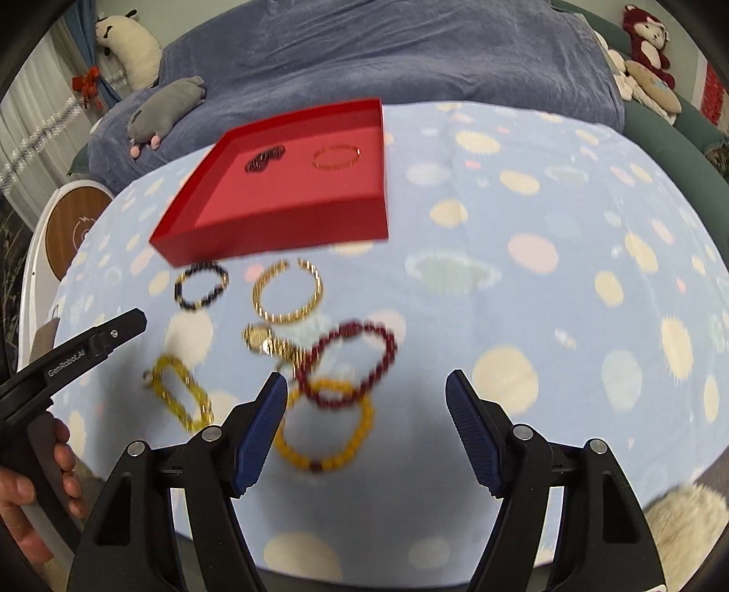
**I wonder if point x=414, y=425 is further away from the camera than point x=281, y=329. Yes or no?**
no

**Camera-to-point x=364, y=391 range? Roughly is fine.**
Maybe 7 inches.

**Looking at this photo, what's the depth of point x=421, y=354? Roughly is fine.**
Looks like 7 inches.

